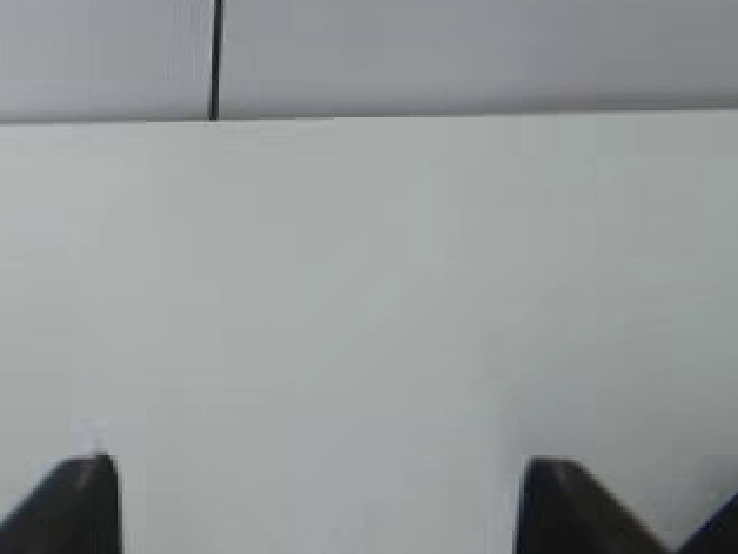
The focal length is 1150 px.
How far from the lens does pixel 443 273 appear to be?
1.610 ft

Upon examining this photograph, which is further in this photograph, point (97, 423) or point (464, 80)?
point (464, 80)

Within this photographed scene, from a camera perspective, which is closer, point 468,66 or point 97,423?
point 97,423

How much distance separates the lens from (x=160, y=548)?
0.383m

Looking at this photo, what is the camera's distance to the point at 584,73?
569 millimetres

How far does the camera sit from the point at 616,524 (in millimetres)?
104

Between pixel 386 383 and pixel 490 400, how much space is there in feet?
0.130

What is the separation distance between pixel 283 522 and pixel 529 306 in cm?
14.9

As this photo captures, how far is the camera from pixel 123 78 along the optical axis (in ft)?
1.748

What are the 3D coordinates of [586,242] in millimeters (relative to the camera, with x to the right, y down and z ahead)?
(95, -15, 513)

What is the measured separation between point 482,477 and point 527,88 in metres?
0.227

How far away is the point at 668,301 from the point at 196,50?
23.8cm

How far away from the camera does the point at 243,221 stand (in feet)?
1.644

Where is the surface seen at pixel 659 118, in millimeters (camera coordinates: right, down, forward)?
(144, -79, 583)

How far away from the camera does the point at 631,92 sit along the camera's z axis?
58.2cm

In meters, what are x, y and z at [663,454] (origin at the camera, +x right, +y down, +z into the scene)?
(0.108, 0.065, 0.436)

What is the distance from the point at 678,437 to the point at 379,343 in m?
0.117

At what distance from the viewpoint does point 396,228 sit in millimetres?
508

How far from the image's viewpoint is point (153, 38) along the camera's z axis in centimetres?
51.9
